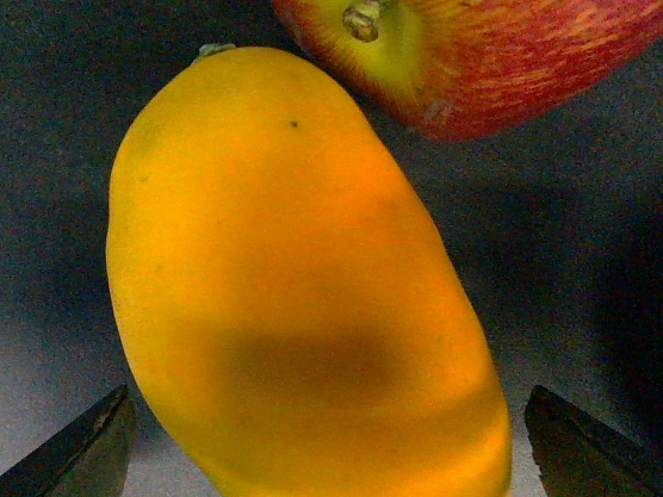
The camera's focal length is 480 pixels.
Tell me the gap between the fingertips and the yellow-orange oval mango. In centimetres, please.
3.6 centimeters

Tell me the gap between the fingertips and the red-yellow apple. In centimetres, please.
6.8 centimeters

